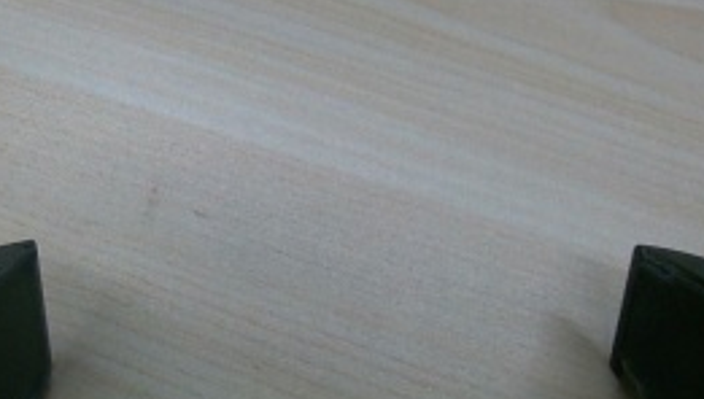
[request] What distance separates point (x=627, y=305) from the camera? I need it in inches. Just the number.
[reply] 3.5
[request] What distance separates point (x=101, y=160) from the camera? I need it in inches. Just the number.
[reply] 4.5
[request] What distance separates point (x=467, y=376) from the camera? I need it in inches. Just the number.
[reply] 4.0
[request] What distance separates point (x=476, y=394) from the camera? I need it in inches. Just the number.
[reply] 4.0
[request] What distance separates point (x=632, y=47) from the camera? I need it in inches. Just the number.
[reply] 5.7
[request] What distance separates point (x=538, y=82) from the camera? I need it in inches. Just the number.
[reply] 5.4
